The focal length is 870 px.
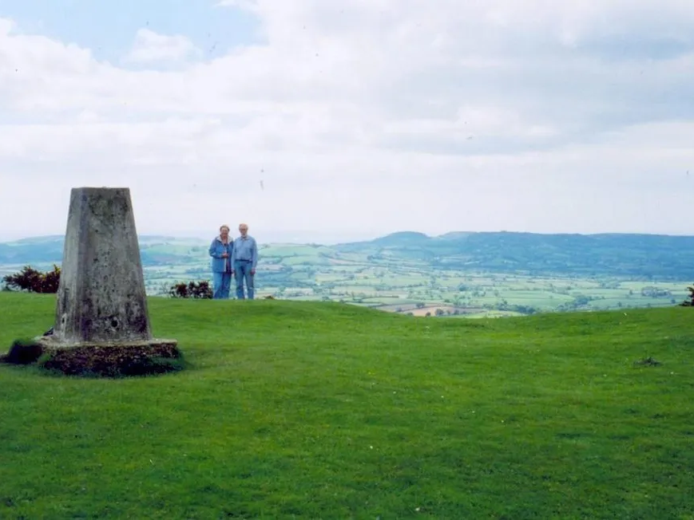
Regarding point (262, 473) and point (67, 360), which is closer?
point (262, 473)

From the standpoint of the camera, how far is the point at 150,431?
14.6 m

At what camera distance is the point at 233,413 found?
15650 millimetres

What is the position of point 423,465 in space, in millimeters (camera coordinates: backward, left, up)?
(-13694, -1212, -3251)

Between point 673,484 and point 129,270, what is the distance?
1189cm

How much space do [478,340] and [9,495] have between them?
1521cm

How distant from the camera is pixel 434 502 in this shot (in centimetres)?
1249

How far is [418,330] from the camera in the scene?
27.8 metres

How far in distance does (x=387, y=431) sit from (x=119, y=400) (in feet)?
16.4

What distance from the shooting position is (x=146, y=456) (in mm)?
13502

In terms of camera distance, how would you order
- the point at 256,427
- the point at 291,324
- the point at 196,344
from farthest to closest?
the point at 291,324, the point at 196,344, the point at 256,427

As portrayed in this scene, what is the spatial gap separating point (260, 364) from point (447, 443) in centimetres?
614

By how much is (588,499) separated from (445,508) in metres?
2.27

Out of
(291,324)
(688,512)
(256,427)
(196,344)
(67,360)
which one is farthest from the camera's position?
(291,324)

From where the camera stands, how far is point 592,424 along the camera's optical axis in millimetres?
15855

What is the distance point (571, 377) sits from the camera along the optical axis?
19.5m

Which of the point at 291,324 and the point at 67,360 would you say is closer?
the point at 67,360

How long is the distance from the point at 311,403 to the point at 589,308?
188 ft

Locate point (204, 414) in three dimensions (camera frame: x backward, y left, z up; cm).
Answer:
(-1554, 254, -276)

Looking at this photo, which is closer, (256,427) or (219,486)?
(219,486)

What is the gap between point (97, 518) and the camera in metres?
11.6

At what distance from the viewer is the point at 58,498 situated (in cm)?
1205

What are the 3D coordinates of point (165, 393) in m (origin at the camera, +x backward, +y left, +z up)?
(-16.59, 3.45, -2.55)
